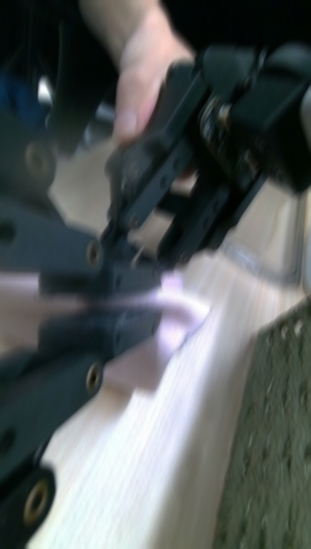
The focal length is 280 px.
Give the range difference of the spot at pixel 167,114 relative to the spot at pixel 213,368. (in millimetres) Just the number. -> -46
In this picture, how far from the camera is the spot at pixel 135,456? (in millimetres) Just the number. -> 125
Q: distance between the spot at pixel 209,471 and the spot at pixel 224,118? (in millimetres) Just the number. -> 166
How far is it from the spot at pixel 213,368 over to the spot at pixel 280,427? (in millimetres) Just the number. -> 50
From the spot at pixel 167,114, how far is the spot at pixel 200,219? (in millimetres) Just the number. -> 58
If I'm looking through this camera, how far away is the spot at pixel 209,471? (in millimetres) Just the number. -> 132
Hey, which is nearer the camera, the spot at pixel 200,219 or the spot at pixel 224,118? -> spot at pixel 224,118
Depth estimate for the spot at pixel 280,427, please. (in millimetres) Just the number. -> 124
